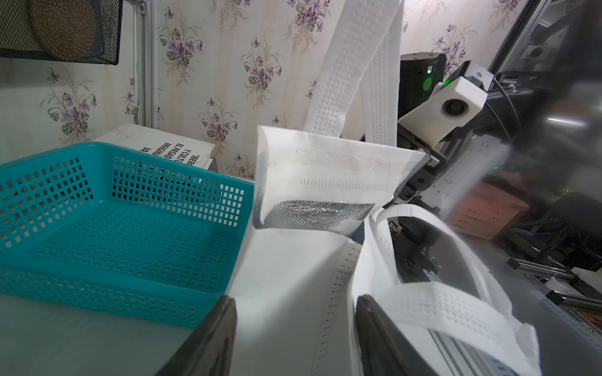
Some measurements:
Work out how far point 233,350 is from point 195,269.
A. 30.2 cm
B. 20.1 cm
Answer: A
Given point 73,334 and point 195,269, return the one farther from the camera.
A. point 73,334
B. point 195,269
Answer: B
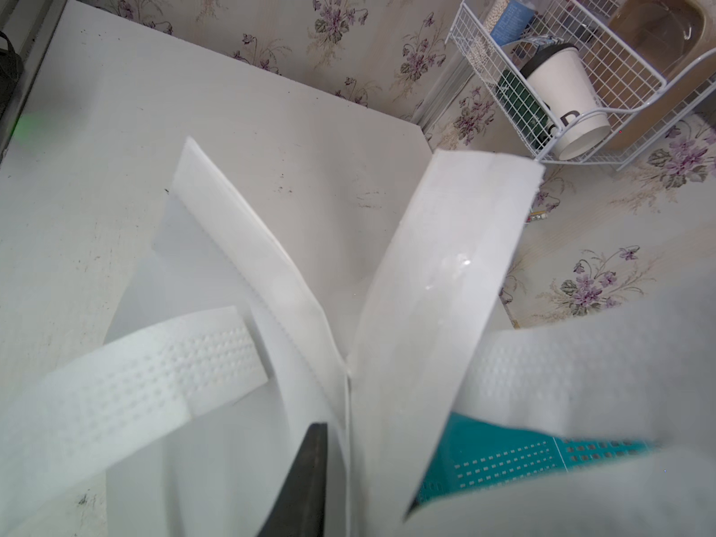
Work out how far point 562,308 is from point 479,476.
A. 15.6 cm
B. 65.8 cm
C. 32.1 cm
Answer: C
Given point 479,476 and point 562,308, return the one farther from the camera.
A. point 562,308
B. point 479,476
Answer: A
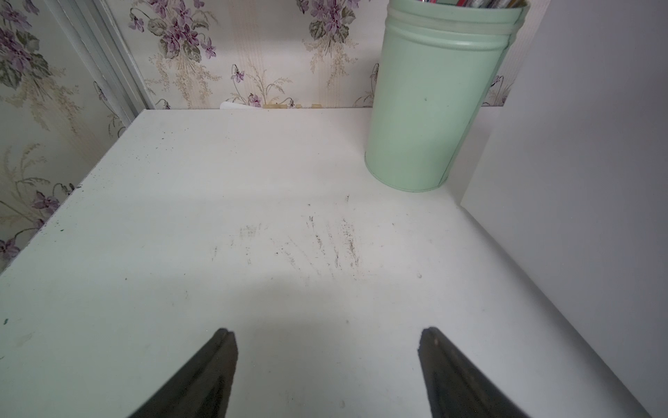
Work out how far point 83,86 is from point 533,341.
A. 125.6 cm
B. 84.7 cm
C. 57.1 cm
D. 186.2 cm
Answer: C
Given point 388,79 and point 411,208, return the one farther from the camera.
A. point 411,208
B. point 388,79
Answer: A
